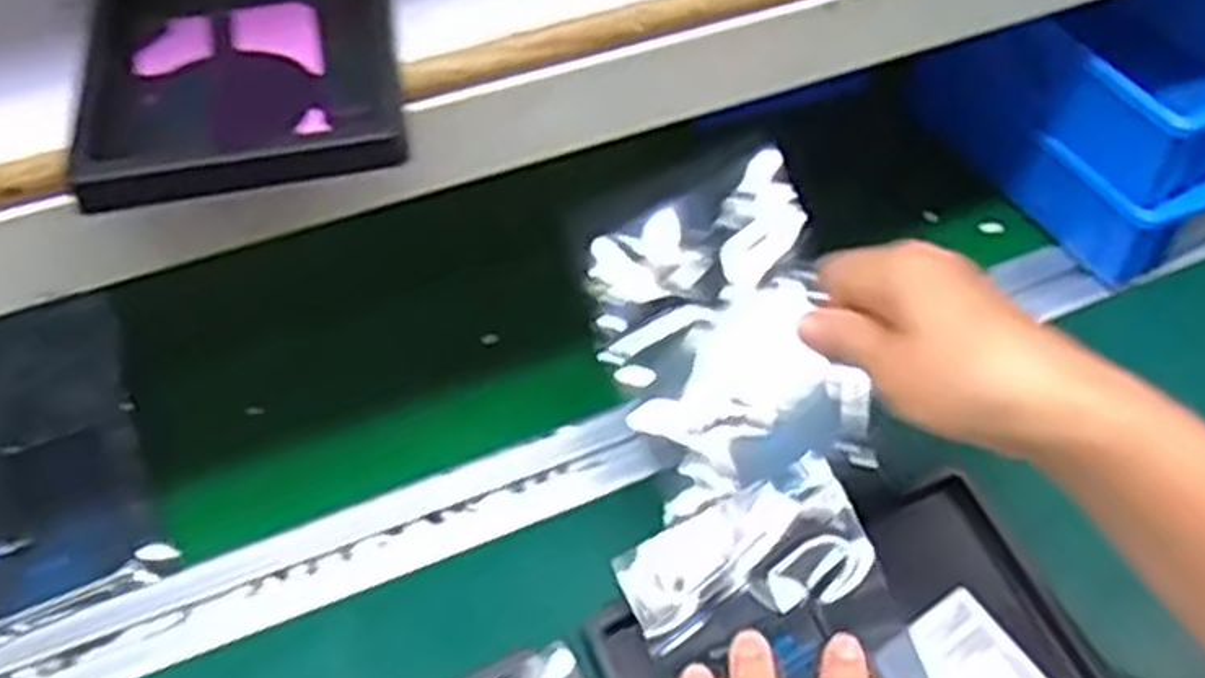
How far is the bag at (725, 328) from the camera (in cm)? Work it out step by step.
Edge pixels: (673, 175), (780, 481)
Real size ≈ 13.5 cm
Apparent size = √((780 - 673)² + (481 - 175)²) = 324 px
Focal length ≈ 1140 px
Distance from the camera = focal length × real size / apparent size = 1140 × 13.5 / 324 = 47.5 cm
